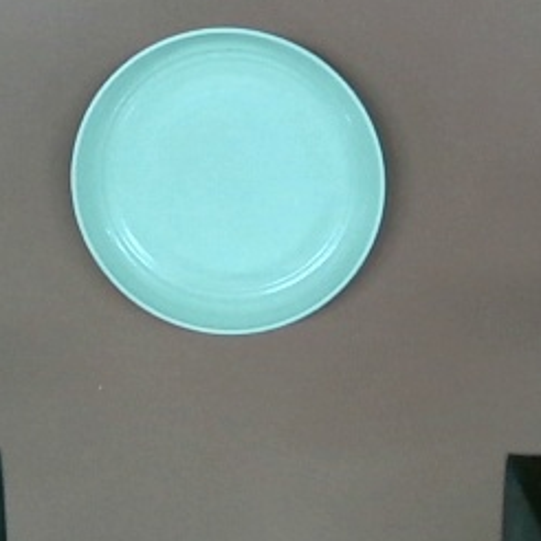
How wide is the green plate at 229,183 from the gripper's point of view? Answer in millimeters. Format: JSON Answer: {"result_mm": 200}
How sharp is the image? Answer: Slightly soft and grainy
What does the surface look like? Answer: Plain, flat and brownish-grey
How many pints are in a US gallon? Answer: Eight pints
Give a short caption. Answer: Empty turquoise plate seen from above
